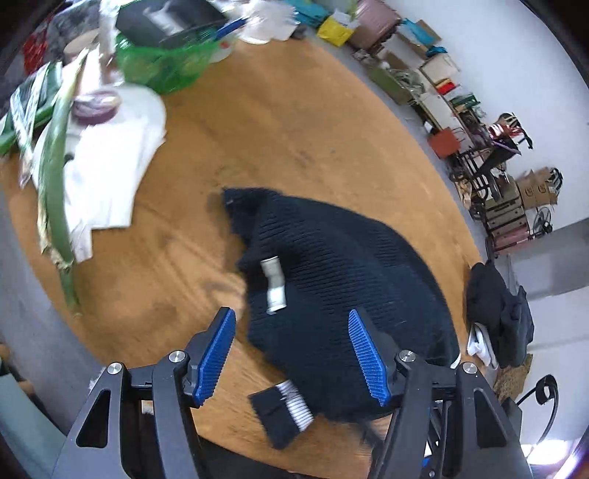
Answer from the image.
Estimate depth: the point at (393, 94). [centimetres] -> 141.6 centimetres
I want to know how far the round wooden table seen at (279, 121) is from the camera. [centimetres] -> 28.2 centimetres
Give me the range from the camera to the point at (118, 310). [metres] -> 0.150 metres
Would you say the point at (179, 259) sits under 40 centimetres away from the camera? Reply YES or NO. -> YES
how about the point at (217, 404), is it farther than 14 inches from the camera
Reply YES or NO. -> NO
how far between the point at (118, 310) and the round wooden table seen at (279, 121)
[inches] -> 11.8 inches
